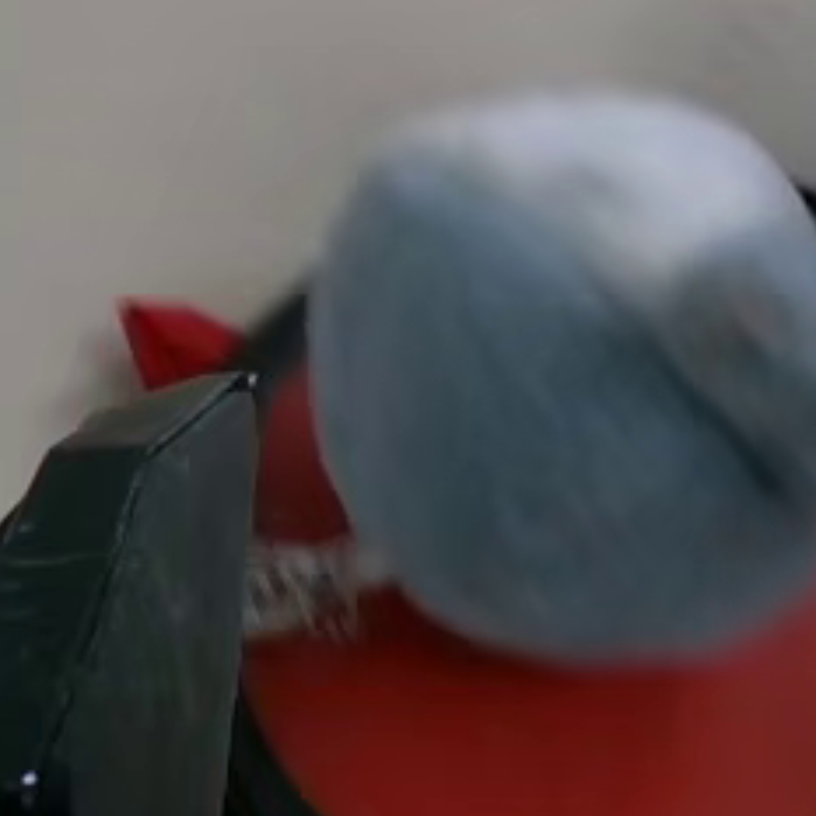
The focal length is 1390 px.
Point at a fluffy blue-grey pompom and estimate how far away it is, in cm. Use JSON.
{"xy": [614, 422], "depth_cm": 14.0}
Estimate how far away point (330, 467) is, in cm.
16.0
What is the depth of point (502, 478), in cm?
14.4
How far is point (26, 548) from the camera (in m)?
0.072
